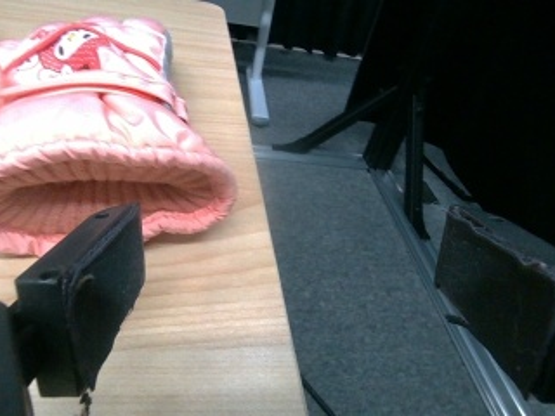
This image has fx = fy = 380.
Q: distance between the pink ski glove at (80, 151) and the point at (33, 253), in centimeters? Approximately 5.4 cm.
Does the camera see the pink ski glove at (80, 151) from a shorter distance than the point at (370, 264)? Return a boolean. true
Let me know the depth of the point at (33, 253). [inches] Approximately 5.3 in.
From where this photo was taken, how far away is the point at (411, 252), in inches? The point at (411, 252) sits about 44.5 in away.
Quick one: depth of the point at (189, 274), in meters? I'd estimate 0.150 m.
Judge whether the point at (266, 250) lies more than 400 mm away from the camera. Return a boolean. false
